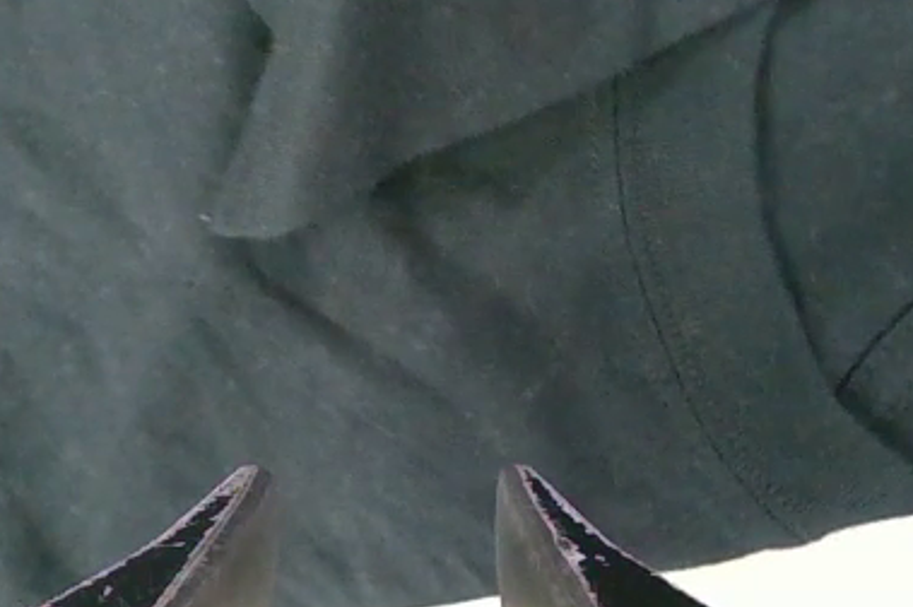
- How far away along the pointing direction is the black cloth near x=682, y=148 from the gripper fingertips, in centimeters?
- Around 4 centimeters to go.
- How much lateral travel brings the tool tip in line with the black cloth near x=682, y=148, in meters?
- It's 0.05 meters right.
